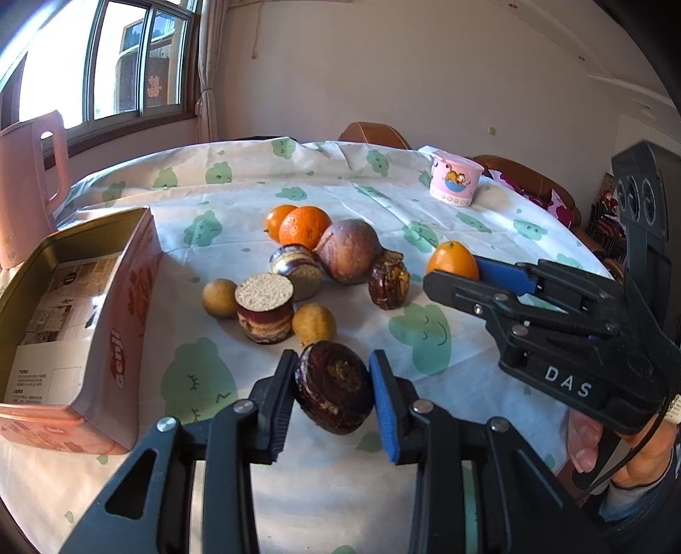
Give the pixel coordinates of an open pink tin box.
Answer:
(106,324)

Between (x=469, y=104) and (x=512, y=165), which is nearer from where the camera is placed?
(x=469, y=104)

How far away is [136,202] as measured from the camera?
280 millimetres

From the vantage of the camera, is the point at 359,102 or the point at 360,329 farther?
the point at 359,102

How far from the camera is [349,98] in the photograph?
1916 millimetres

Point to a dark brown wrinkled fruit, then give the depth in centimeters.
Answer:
[333,385], 9.6 centimeters

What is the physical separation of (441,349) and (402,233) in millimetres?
160

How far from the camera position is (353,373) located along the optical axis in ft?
0.341

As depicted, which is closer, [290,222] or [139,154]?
[290,222]

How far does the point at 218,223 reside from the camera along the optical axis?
25.7 centimetres

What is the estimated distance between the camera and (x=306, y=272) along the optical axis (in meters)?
0.168

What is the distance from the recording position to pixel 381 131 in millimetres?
1289

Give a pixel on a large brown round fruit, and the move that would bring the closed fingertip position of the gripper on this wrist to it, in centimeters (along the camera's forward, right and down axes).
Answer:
(348,250), offset (4.1, 1.0, -6.2)

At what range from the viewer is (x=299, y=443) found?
10.5 cm

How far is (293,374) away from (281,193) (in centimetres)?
31.0

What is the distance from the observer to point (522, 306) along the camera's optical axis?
0.092m

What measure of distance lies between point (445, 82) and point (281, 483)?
290.7 cm

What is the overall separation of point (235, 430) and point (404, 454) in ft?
0.165

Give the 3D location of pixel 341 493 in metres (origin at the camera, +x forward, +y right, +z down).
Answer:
(0.087, 0.004, 0.087)

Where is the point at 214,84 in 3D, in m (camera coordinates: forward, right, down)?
(1.586, -1.052, -1.842)
